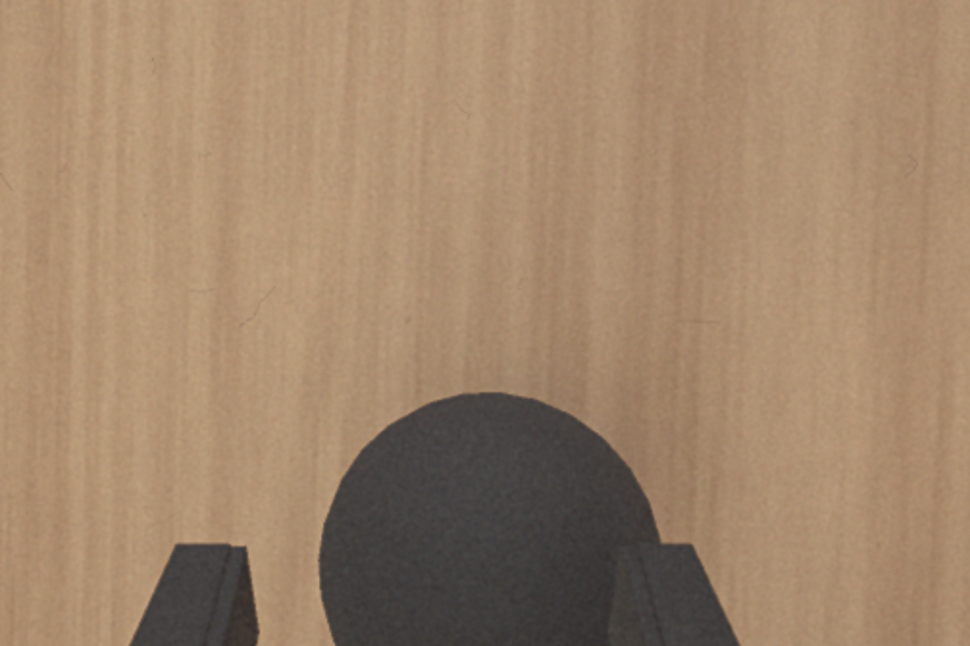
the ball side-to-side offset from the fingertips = right: 0.5 centimetres
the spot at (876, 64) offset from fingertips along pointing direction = 5.7 centimetres
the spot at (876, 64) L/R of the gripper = right
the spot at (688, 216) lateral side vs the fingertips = right
